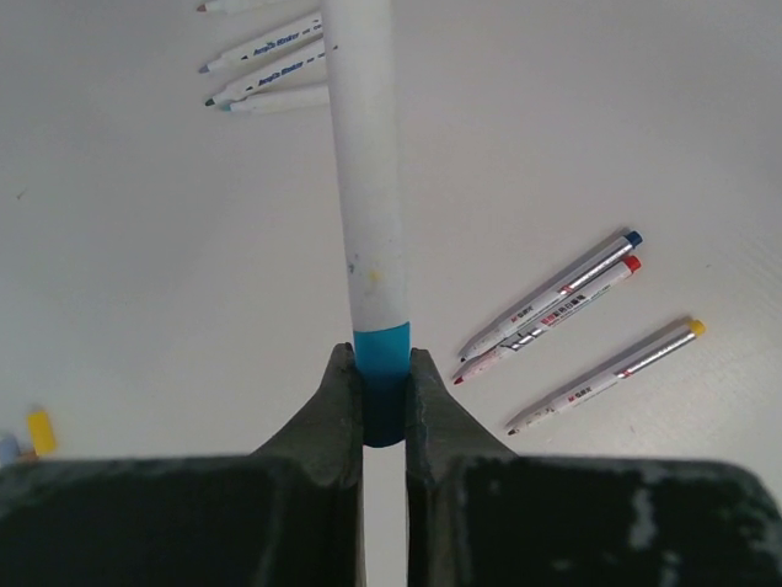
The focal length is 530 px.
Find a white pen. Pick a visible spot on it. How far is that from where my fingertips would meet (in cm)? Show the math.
Where the fingertips would meet: pixel (389, 356), depth: about 14.9 cm
White pen: pixel (567, 396), depth: about 33.2 cm
Forward = object depth - fingertip depth = 33.2 - 14.9 = 18.3 cm
Right of the fingertips: about 11.0 cm
Down from the fingertips: about 4.7 cm
Total distance = sqrt(forward^2 + right^2 + down^2) = sqrt(18.3^2 + 11.0^2 + 4.7^2) = 21.9 cm
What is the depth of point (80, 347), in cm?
38.6
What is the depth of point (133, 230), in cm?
37.3
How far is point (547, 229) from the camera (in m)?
0.329
